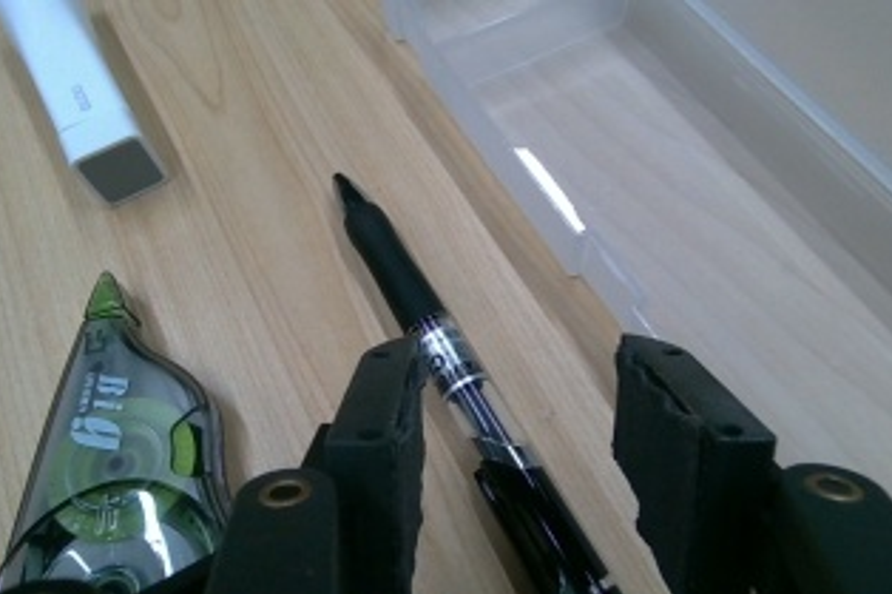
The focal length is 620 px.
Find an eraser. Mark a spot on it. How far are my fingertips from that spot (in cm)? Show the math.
Where the fingertips would meet: pixel (516, 376), depth ≈ 11.2 cm
Eraser: pixel (112, 154), depth ≈ 16.2 cm
Forward = object depth - fingertip depth = 16.2 - 11.2 = 5.0 cm
Right of the fingertips ≈ -10.3 cm
Down from the fingertips ≈ -5.6 cm
Distance = √(forward² + right² + down²) = √(5.0² + (-10.3)² + (-5.6)²) = 12.7 cm
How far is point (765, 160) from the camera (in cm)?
17.5
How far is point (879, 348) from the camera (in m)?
0.150
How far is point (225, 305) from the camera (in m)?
0.161
